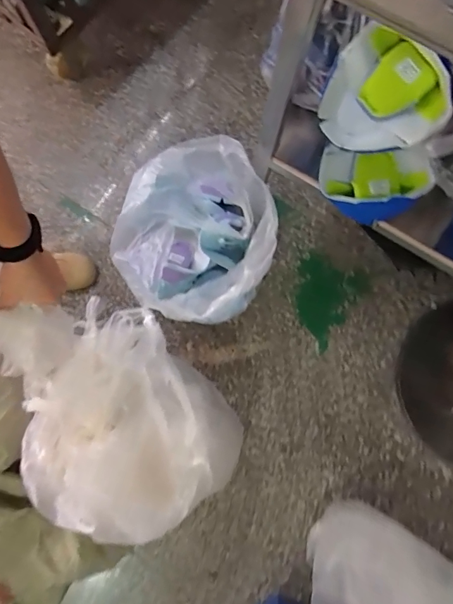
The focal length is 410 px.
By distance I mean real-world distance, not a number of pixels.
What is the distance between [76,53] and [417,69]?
96.3cm

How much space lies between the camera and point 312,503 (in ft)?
3.33

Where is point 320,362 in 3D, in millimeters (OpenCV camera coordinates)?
(232, 145, 1049)

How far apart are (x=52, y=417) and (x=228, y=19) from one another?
3.874 ft

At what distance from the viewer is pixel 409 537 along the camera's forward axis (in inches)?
34.13

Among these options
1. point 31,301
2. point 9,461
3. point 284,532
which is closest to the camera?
point 31,301

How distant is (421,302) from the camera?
1067 millimetres

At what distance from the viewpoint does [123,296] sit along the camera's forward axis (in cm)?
105.9

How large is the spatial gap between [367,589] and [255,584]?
0.29 m

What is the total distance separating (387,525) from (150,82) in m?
1.25

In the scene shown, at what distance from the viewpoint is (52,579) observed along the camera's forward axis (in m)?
0.89

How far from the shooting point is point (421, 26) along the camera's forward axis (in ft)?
1.19

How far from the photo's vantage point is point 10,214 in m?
0.42

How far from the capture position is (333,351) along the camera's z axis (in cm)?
105.5

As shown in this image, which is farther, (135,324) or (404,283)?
(404,283)

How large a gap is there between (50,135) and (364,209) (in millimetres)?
926

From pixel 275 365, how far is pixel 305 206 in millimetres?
429

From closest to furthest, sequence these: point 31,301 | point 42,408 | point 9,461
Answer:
1. point 31,301
2. point 42,408
3. point 9,461

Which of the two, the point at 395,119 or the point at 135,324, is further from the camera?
the point at 135,324

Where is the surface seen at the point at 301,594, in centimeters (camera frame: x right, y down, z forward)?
(16.8, 66.4, 99.6)

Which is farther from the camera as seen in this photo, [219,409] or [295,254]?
[295,254]

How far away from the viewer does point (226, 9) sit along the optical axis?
1.17 meters

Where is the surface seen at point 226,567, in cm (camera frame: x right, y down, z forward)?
(-0.4, 60.5, 98.7)
